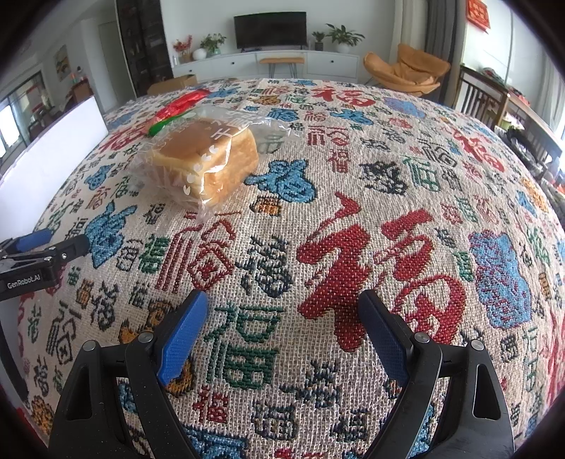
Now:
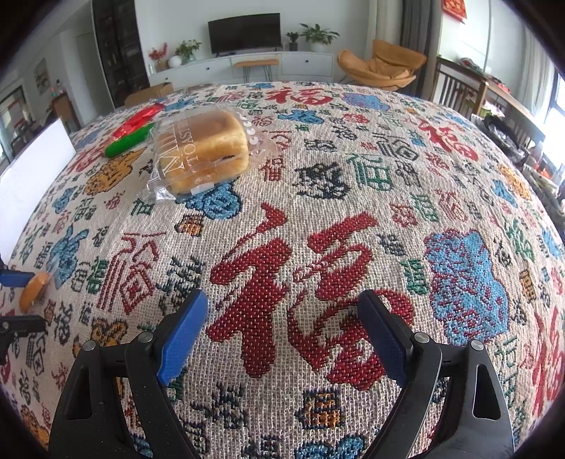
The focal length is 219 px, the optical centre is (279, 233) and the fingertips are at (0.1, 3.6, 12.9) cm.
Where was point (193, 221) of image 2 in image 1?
[269, 202]
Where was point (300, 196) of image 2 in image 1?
[368, 189]
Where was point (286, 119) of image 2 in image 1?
[338, 117]
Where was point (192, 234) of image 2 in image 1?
[271, 214]
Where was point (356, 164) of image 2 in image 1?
[411, 165]
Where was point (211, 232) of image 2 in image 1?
[291, 213]
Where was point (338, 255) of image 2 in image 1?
[407, 243]
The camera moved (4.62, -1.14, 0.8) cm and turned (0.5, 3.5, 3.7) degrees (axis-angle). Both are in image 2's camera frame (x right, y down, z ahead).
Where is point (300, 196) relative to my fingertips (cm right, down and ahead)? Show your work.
Same point in image 1: (368, 189)
Lens distortion: too large to triangulate
Depth by eye ≈ 16.9 cm
Right of the camera = (x - centre x) · depth / focal length = (300 - 279) · 16.9 / 219 = 1.6 cm
Down from the camera = (y - centre y) · depth / focal length = (196 - 233) · 16.9 / 219 = -2.9 cm
Offset = (right, down, depth) - fingertips = (1.6, -2.9, 16.9) - (0.1, 3.6, 12.9) = (1.5, -6.5, 4.0) cm
Is that point where the fingertips would close? no
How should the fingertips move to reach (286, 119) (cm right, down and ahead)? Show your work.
Same point in image 1: (338, 117)
Lens distortion: too large to triangulate
Depth by eye ≈ 26.2 cm
Right of the camera ≈ 0.9 cm
Down from the camera ≈ -15.2 cm
Offset = (right, down, depth) - fingertips = (0.9, -15.2, 26.2) - (0.1, 3.6, 12.9) = (0.8, -18.8, 13.3) cm
Is that point where the fingertips would close? no
